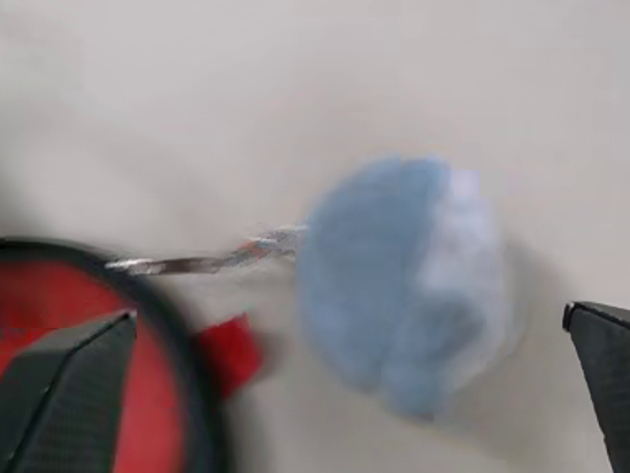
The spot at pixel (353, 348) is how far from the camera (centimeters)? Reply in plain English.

The z-distance from the camera to the spot at pixel (353, 348) is 20.2 cm.

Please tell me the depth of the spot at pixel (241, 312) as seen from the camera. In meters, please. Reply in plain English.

In camera coordinates, the spot at pixel (241, 312) has a depth of 0.260 m.

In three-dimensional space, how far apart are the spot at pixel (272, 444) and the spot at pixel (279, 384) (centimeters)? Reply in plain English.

The distance separating the spot at pixel (272, 444) and the spot at pixel (279, 384) is roughly 2.3 cm.

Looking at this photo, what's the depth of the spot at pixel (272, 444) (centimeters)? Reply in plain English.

The distance between the lens and the spot at pixel (272, 444) is 23.6 cm.

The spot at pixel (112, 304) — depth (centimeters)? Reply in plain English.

In camera coordinates, the spot at pixel (112, 304) has a depth of 24.2 cm.

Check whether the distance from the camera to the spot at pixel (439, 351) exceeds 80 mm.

Yep

